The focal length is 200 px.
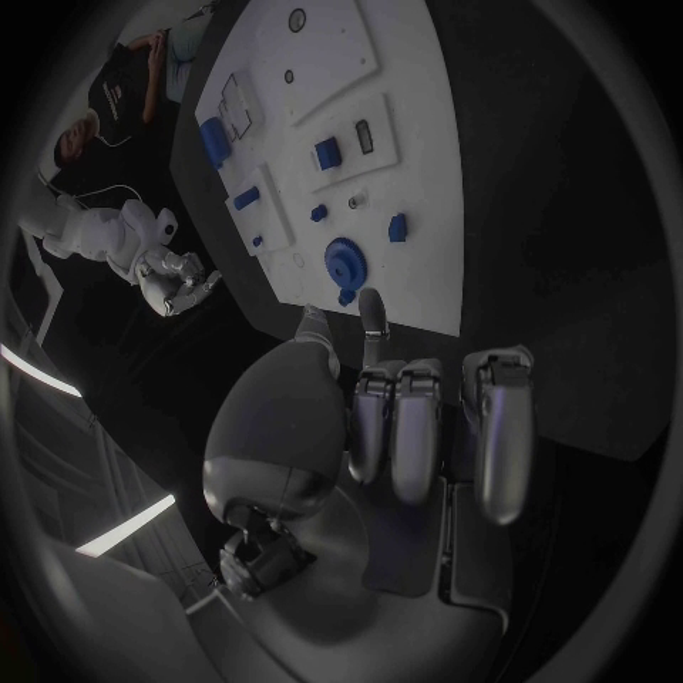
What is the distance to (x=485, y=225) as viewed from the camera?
0.433ft

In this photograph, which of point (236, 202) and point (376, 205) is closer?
point (376, 205)

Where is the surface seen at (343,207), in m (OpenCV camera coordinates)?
(-0.001, -0.124, 0.202)

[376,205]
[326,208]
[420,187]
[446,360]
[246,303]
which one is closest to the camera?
[420,187]

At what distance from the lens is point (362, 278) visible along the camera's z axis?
237 millimetres

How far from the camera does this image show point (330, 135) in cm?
14.6

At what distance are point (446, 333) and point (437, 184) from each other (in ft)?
0.471

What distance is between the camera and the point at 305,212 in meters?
0.238

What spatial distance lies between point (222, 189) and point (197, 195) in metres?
0.178

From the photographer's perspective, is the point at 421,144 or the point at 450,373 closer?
the point at 421,144

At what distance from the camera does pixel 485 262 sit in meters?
0.150

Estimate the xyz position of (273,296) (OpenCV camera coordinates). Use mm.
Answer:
(-171, -89, 450)

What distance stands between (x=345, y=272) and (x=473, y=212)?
0.502 feet

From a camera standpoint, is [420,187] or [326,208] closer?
[420,187]

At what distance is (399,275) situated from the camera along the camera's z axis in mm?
216

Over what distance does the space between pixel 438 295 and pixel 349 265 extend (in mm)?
109

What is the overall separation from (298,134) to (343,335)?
27.4cm

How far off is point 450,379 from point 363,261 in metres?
0.188

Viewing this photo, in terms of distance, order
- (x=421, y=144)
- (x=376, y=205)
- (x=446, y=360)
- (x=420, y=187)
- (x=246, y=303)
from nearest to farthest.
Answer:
(x=421, y=144) → (x=420, y=187) → (x=376, y=205) → (x=446, y=360) → (x=246, y=303)

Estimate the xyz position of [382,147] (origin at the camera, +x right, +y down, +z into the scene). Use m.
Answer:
(0.033, -0.134, 0.132)

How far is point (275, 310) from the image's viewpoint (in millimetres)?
494

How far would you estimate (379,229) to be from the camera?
0.195 m

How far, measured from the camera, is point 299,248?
0.947 feet
